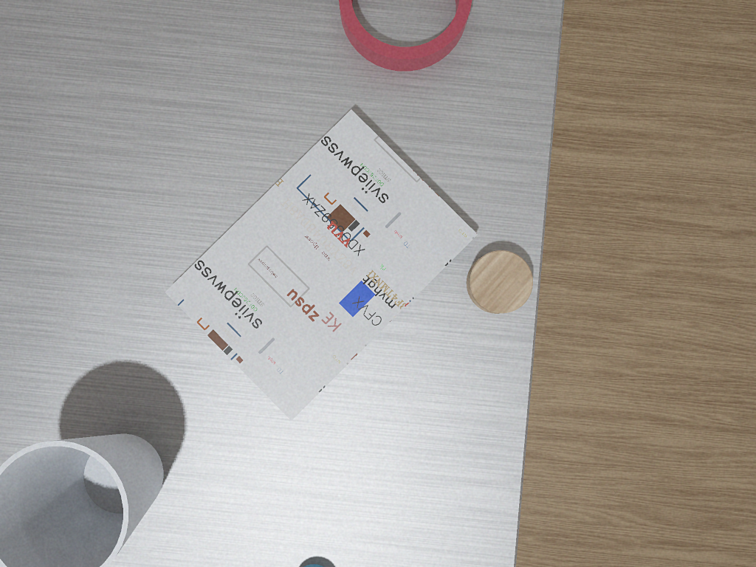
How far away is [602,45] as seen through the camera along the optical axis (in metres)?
1.20

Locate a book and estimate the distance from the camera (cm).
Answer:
(321, 264), 49.8 cm

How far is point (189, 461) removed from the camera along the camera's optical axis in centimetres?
50.9

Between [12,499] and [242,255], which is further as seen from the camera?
[242,255]

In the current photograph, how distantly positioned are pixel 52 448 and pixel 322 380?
17.2cm

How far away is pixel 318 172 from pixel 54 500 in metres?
0.28

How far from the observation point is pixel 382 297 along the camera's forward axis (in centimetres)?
49.7

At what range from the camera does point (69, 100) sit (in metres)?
0.52

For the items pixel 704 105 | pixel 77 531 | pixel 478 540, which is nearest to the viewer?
pixel 77 531

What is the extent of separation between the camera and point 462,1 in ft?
1.65

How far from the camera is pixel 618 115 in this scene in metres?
1.19

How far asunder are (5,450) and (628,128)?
1.03m

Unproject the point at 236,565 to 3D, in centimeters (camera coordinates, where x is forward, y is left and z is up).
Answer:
(50.5, 9.9, -19.8)

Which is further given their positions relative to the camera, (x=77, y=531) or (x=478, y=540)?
(x=478, y=540)

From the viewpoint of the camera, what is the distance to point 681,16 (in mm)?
1198

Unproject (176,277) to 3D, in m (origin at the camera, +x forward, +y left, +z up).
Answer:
(0.516, 0.144, 0.004)

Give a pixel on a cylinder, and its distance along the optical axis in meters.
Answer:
[500, 282], 0.495 meters

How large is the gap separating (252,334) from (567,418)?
0.79 m

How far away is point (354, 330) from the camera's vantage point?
1.627ft
